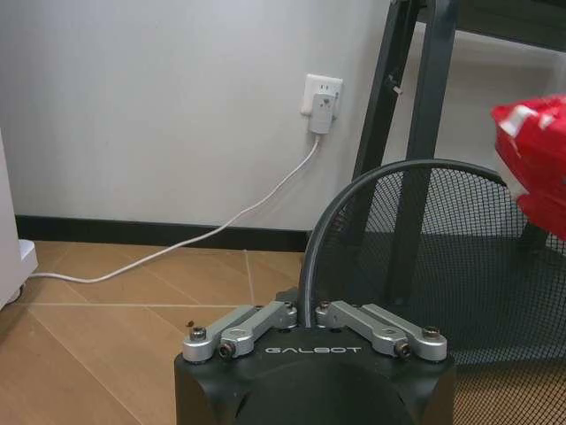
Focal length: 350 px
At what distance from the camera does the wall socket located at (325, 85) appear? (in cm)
75.4
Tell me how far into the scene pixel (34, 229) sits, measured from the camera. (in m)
0.772
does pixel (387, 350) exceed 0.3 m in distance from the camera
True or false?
false
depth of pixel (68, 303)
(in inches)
24.0
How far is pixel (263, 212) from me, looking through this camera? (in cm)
86.0
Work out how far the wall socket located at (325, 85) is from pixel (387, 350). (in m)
0.701
